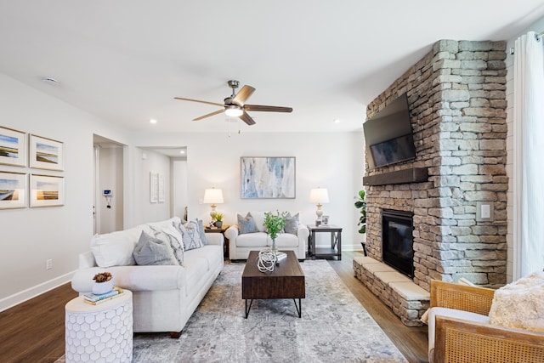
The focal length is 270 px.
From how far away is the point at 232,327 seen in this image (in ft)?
8.64

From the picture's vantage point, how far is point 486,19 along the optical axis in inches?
86.7

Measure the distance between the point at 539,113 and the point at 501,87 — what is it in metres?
0.54

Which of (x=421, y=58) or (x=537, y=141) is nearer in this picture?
(x=537, y=141)

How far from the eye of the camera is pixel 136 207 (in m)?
6.01

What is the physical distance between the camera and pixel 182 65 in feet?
9.50

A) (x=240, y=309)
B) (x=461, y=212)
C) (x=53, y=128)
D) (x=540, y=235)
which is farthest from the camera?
(x=53, y=128)

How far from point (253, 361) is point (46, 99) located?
416cm

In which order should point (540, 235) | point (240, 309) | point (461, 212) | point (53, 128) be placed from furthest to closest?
point (53, 128) → point (240, 309) → point (461, 212) → point (540, 235)

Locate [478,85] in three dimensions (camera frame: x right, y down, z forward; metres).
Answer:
(1.93, -0.90, 2.54)

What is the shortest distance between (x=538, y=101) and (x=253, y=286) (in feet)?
9.55

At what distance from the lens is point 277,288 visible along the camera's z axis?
109 inches

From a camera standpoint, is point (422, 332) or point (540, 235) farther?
point (422, 332)

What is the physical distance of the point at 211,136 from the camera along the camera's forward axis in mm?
6113

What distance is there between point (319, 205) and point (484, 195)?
346cm

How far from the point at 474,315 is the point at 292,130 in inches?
186

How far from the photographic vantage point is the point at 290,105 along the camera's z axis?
4.30 meters

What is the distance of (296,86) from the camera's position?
3.50 metres

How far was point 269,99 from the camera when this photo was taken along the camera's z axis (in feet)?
13.2

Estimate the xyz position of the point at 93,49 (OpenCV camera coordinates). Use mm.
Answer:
(-1681, -1238, 2545)

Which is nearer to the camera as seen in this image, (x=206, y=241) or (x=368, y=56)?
(x=368, y=56)

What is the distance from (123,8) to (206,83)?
1.39 meters

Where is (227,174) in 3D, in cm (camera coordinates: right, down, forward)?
(-101, -15, 612)
